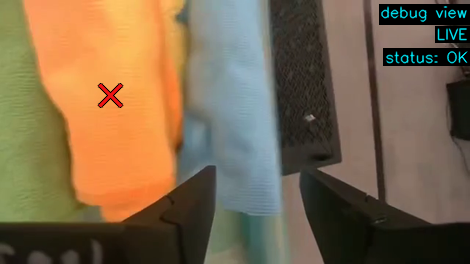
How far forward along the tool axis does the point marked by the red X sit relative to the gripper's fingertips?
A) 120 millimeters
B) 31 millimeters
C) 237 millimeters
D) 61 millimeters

B

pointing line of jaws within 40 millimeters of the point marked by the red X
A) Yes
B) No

B

